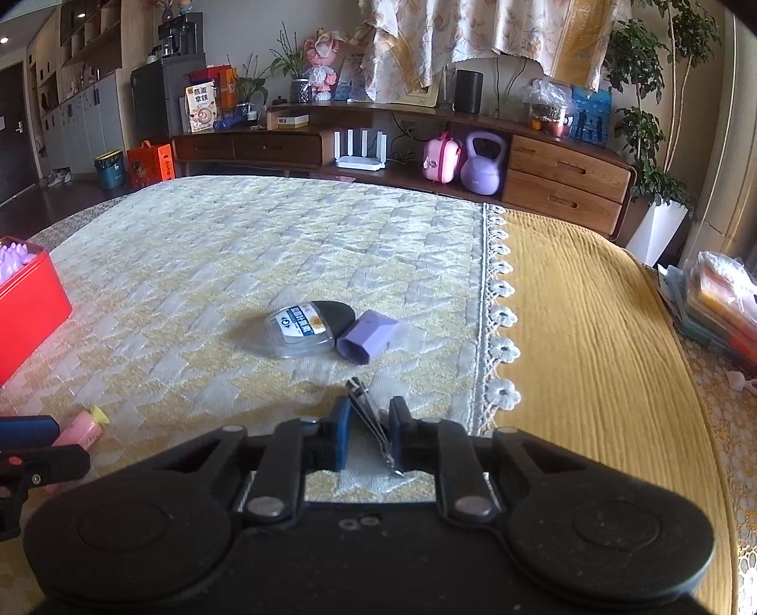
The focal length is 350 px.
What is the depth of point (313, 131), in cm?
148.3
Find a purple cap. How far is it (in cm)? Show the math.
Location: (372, 331)
Edges: (347, 358), (388, 317)
Span in the image = sqrt((388 - 347)**2 + (358 - 317)**2) = 58 px
Actual span ~ 3.5 cm
Depth = focal length * actual span / span in the image = 350 * 3.5 / 58 = 21.1 cm
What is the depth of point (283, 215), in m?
0.352
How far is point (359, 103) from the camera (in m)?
1.465
